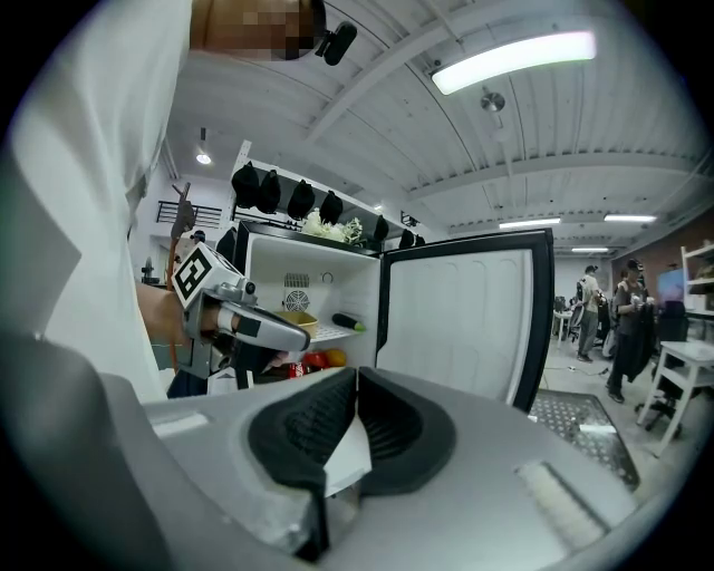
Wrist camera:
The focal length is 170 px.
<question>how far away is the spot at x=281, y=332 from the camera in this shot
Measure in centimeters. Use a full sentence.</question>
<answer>The spot at x=281, y=332 is at a depth of 16.5 cm.</answer>
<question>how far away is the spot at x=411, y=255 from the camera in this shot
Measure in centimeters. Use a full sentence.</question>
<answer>The spot at x=411, y=255 is at a depth of 42.9 cm.</answer>
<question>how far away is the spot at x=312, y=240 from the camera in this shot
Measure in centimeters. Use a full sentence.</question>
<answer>The spot at x=312, y=240 is at a depth of 38.1 cm.</answer>
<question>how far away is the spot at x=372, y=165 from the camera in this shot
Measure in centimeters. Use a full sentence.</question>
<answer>The spot at x=372, y=165 is at a depth of 217.8 cm.</answer>
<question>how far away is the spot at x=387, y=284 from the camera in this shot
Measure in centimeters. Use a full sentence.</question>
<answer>The spot at x=387, y=284 is at a depth of 48.8 cm.</answer>
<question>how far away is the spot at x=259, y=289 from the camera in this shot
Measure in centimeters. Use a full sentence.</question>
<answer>The spot at x=259, y=289 is at a depth of 48.0 cm.</answer>
